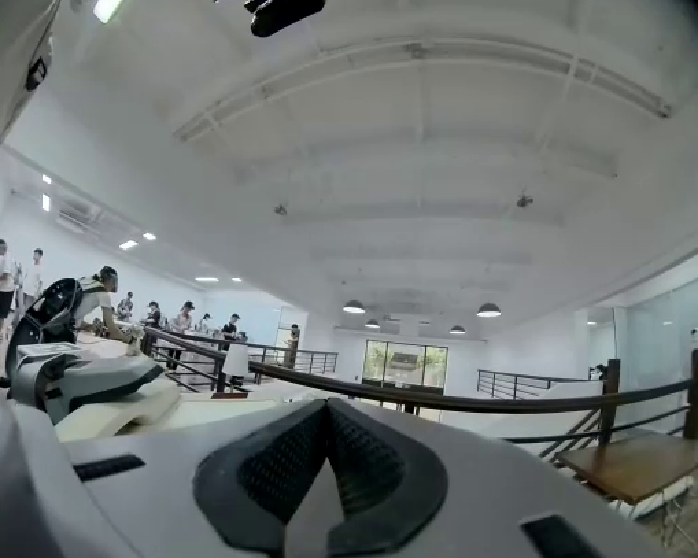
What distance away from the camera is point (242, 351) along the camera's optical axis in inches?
43.43

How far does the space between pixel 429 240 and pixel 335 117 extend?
116.05 inches

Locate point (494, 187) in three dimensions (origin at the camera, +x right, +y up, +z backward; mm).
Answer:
(2211, 1414, -2756)

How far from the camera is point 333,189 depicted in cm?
334.3

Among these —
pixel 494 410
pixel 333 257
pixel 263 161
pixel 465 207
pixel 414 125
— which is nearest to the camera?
pixel 494 410

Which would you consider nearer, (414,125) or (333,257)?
(414,125)

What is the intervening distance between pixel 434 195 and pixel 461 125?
1.261m

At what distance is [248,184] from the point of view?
10.499 ft

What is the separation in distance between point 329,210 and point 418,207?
1.608m

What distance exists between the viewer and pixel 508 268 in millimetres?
4406

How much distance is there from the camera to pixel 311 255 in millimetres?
5233

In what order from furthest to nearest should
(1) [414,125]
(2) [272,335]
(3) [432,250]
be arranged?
(2) [272,335]
(3) [432,250]
(1) [414,125]

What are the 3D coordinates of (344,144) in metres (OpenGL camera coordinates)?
(-0.025, 1.795, -2.550)

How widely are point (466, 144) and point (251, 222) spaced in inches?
144.53

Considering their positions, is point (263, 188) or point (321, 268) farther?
point (321, 268)

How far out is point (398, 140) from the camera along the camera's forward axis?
2410 mm

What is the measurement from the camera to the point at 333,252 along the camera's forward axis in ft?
16.725

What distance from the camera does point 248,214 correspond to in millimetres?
3552

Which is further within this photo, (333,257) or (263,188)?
(333,257)

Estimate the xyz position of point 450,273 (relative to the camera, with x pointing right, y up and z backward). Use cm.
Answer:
(258.2, 16.6, -509.1)

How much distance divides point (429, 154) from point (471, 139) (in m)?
0.553

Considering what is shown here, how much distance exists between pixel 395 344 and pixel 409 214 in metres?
4.855

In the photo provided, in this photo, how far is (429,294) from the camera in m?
6.073
